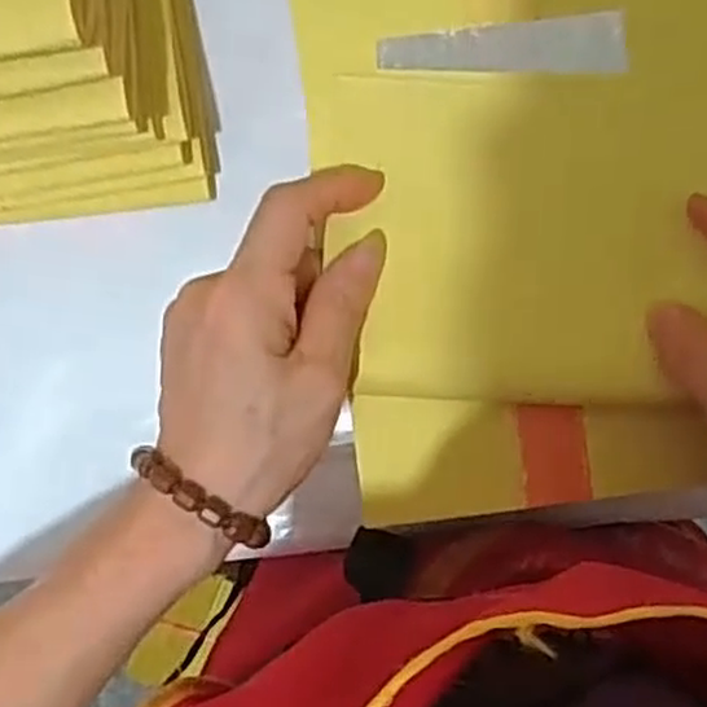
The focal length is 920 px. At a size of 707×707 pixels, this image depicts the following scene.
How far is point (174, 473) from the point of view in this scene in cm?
29.3

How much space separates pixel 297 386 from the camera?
0.963 ft

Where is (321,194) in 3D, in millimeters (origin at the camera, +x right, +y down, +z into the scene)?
(-10, -52, 310)

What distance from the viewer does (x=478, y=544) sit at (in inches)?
14.13

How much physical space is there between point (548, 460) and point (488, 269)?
0.246ft

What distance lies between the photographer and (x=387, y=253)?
13.07 inches

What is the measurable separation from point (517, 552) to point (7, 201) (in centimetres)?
25.4

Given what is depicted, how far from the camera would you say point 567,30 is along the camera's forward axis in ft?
1.095

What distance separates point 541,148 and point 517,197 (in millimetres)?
20

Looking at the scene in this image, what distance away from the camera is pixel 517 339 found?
1.064ft

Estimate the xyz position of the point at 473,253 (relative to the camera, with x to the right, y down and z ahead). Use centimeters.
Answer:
(4.3, -3.6, 32.8)

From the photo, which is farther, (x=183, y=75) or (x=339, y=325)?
(x=183, y=75)

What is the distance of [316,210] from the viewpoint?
307 millimetres

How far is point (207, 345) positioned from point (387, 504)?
3.79 inches

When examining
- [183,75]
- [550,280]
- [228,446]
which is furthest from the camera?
[183,75]

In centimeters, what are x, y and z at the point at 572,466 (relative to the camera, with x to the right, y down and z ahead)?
(8.3, 4.3, 33.7)

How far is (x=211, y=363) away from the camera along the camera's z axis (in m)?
0.295

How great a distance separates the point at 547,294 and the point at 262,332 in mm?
104

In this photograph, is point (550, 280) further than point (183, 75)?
No

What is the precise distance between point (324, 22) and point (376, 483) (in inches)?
6.64

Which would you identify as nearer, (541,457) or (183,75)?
(541,457)

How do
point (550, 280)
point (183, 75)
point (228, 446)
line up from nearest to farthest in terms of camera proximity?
point (228, 446) → point (550, 280) → point (183, 75)

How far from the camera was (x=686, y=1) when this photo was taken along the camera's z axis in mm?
331
